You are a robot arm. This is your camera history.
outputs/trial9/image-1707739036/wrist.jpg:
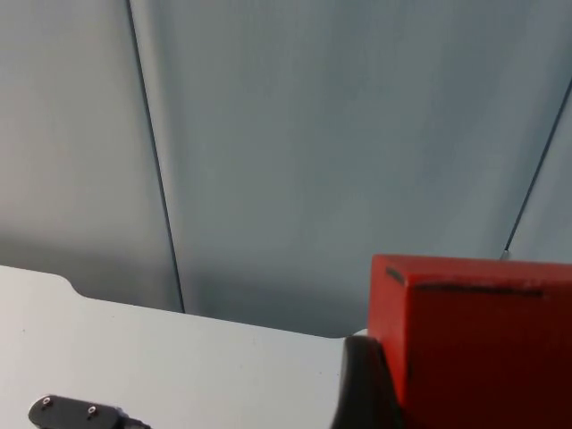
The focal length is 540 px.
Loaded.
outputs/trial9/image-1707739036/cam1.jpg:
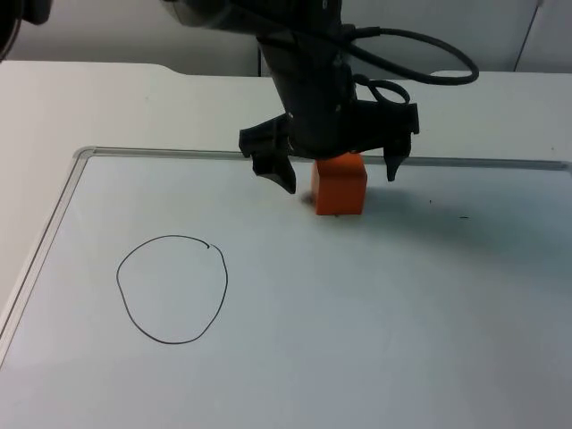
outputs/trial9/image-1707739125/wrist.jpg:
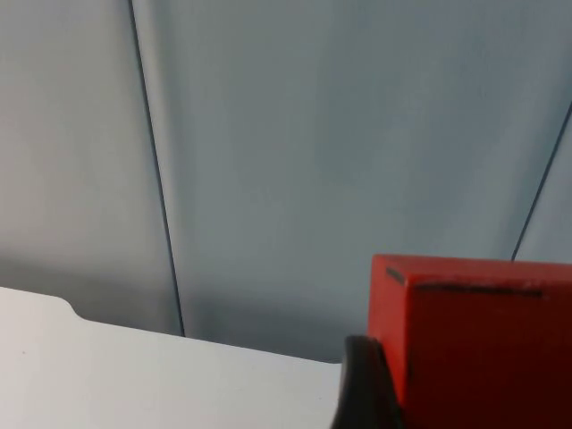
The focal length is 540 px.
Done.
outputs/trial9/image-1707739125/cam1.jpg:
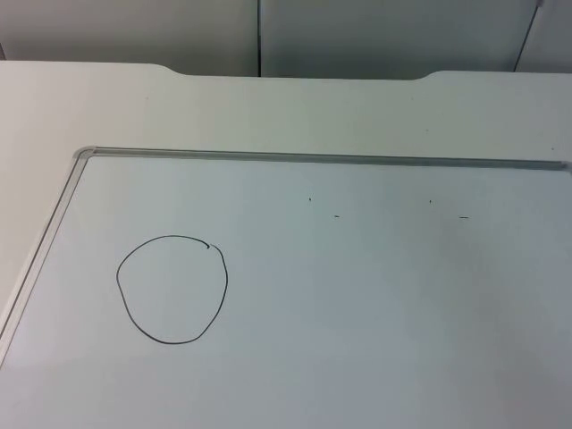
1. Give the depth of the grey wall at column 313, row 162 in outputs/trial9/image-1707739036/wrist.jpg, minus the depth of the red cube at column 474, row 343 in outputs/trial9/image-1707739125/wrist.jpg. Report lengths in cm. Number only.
50.4
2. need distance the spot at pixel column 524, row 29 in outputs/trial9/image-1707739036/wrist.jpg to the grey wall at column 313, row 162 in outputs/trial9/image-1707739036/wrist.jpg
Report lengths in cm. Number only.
23.6
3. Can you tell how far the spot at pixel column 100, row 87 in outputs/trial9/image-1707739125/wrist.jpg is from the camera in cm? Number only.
58.8
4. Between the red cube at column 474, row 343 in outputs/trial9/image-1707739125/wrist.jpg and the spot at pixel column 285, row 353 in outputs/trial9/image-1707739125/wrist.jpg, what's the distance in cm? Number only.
71.6
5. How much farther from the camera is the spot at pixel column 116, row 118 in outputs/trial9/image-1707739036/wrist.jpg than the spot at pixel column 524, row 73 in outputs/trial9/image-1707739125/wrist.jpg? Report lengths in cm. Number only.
14.1
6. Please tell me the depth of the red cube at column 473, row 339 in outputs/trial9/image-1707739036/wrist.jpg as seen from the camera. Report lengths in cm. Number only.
9.1
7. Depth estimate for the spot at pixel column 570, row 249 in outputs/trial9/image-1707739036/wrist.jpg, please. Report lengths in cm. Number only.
59.3
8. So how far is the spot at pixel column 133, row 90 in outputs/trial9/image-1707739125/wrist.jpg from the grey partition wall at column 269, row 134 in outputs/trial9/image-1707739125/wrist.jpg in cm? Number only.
15.1
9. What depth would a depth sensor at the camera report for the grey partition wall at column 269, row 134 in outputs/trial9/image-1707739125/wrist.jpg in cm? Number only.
57.5
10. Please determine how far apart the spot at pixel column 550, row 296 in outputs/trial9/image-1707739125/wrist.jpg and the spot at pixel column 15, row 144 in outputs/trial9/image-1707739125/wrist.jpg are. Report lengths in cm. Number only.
69.4
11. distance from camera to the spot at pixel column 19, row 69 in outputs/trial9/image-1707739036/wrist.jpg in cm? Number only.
60.4
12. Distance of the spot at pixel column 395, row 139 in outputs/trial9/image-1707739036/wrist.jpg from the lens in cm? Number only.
55.5
